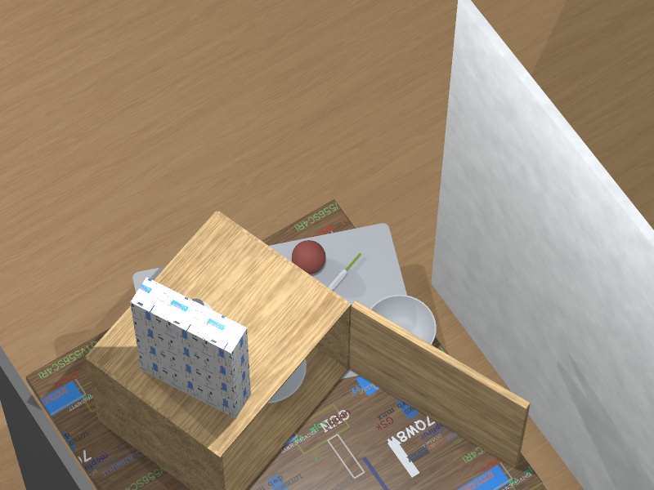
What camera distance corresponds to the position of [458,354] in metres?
5.584

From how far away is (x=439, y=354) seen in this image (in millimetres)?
4481

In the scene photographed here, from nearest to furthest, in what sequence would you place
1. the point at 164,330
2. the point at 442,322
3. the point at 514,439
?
1. the point at 164,330
2. the point at 514,439
3. the point at 442,322

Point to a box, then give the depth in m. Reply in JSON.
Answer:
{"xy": [191, 347], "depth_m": 4.239}

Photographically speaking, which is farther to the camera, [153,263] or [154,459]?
[153,263]

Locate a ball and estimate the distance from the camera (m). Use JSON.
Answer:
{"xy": [309, 256], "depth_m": 4.820}

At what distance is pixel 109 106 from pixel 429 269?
859 millimetres

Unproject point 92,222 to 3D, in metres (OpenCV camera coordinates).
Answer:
(-0.539, -0.052, 5.729)

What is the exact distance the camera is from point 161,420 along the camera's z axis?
4.454 metres

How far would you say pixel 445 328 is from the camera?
5612 mm

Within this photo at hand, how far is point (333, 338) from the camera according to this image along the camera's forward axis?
470.1cm

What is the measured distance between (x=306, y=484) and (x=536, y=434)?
960mm

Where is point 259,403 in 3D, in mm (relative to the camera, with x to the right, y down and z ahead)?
(-120, 283, 4436)

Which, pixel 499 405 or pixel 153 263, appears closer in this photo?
pixel 499 405

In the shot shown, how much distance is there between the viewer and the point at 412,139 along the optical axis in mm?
5831

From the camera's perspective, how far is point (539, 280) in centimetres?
499.2

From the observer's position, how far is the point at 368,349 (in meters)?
4.641

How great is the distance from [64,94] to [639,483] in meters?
1.711

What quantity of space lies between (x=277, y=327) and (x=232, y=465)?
334 millimetres
